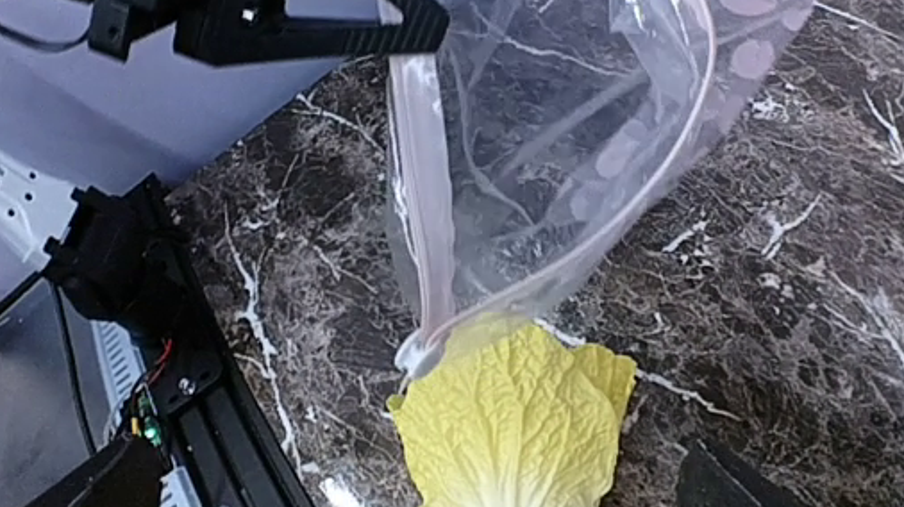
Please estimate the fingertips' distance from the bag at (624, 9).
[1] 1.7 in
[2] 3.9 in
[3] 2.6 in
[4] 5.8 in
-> [4]
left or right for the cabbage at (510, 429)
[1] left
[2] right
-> [2]
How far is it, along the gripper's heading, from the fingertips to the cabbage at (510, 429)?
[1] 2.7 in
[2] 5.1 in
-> [2]
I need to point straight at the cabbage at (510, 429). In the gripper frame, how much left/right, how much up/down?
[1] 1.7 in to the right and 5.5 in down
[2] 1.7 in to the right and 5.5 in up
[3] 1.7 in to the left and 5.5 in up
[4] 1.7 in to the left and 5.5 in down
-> [1]
